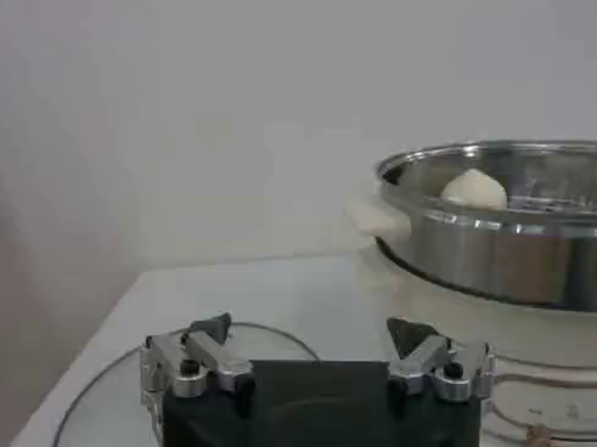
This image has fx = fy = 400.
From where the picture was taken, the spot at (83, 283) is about 31.2 inches away.
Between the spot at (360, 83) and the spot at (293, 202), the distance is 9.0 inches.
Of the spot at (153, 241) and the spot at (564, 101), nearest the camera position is the spot at (564, 101).
